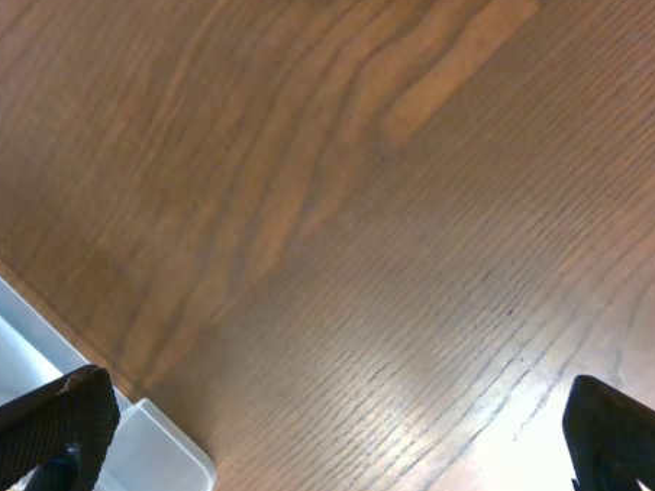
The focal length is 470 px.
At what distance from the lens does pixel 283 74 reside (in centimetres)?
24.8

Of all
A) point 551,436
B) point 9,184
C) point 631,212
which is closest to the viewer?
point 631,212

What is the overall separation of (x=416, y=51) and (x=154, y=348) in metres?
0.231

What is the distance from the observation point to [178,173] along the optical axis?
10.58 inches

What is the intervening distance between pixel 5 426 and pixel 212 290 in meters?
0.208

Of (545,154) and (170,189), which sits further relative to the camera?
(170,189)

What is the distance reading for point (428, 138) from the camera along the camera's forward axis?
0.794ft

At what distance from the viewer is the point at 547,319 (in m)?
0.251

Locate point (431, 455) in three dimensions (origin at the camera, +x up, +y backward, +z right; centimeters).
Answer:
(-12.4, -27.9, 6.1)

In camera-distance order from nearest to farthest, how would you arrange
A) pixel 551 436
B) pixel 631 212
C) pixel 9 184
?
pixel 631 212 < pixel 551 436 < pixel 9 184

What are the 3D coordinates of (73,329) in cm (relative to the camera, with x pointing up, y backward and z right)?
(-5.4, -30.3, -16.3)

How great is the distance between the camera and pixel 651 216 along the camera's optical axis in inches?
9.12

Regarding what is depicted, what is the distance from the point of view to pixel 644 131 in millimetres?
224

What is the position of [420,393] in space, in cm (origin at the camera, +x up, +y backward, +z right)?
(-8.5, -27.2, 5.4)

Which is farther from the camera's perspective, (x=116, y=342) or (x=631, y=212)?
(x=116, y=342)

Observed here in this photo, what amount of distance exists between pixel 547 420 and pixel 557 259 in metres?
0.093

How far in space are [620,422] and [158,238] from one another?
0.832 feet

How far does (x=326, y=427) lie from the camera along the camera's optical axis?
286 mm

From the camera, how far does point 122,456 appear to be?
1.039ft

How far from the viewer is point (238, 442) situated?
29.9 cm

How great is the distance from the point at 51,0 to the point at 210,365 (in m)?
0.229

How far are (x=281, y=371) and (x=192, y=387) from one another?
6.0cm

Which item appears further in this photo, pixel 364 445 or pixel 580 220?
pixel 364 445
